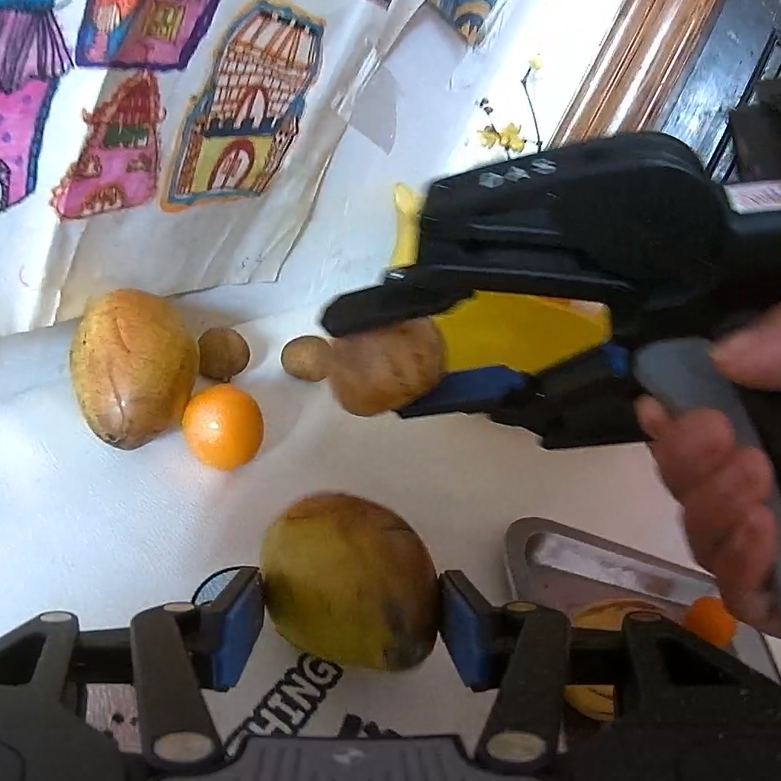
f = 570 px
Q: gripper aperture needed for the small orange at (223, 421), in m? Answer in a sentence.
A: I'd put it at 0.032 meters.
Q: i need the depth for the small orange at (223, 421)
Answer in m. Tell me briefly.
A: Somewhere near 0.217 meters.
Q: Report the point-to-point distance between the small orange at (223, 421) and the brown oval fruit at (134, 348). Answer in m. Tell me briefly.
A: Looks like 0.045 meters.
